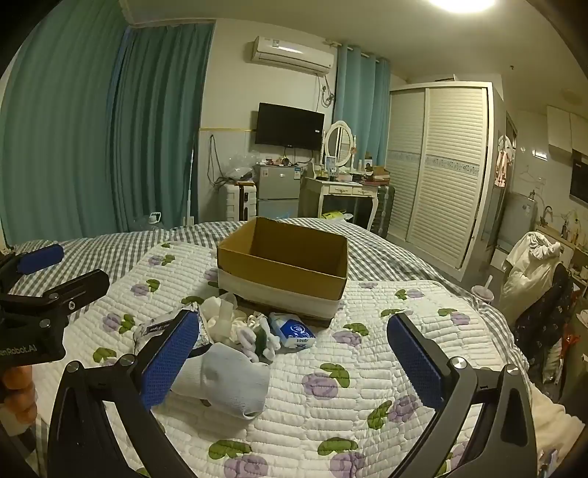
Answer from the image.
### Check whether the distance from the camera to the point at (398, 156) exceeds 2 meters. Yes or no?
Yes

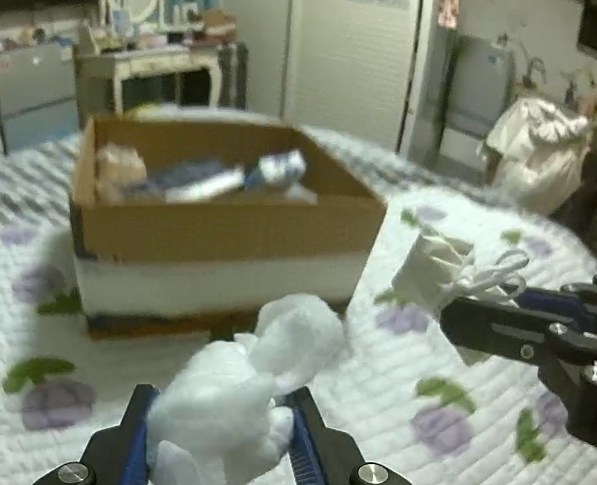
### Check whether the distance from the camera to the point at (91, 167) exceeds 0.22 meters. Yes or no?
Yes

